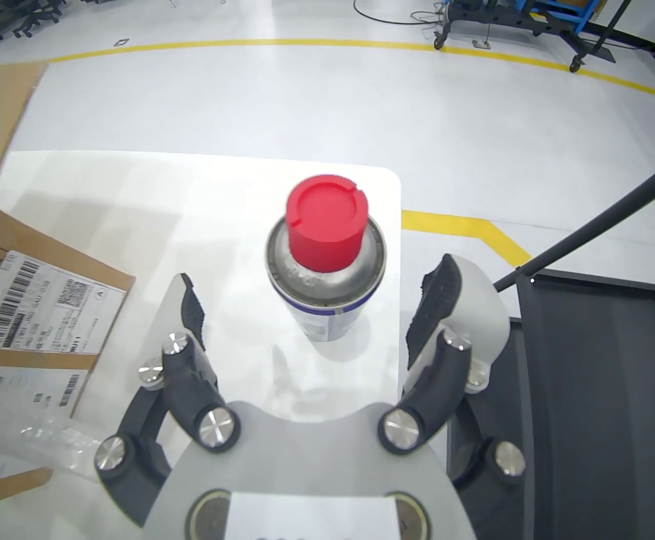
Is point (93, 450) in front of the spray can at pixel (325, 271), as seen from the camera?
No
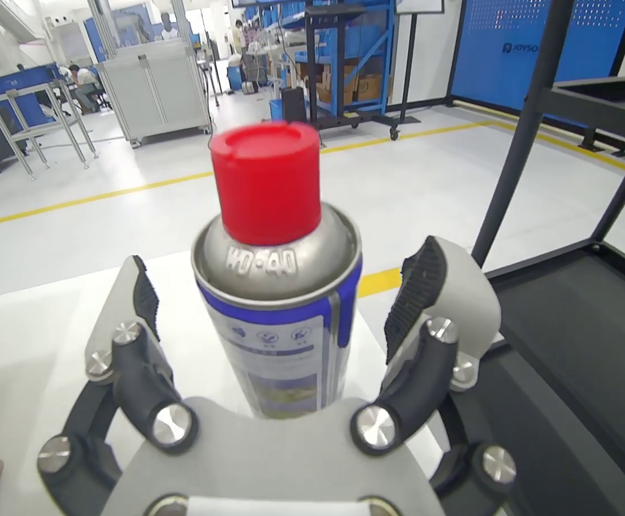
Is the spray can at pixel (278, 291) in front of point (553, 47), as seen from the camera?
Yes
